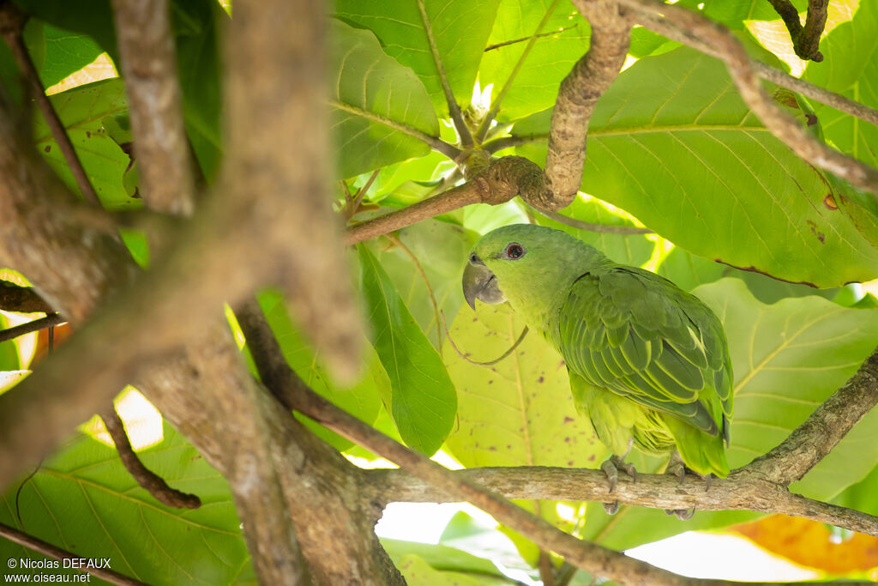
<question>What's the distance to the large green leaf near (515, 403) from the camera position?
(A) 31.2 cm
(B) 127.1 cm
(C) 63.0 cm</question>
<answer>C</answer>
